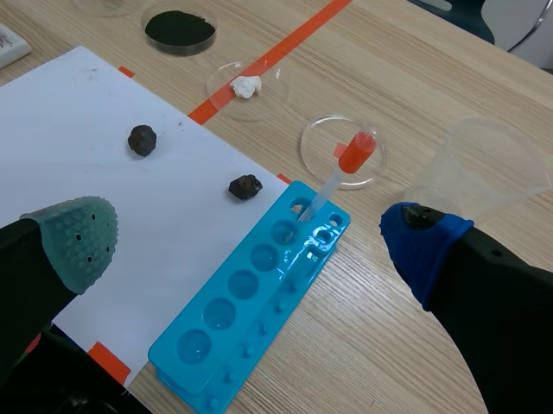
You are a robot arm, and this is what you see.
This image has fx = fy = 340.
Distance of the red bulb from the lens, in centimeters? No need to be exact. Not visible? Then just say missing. I'd say 17 centimeters.
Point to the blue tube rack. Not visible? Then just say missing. (250, 302)
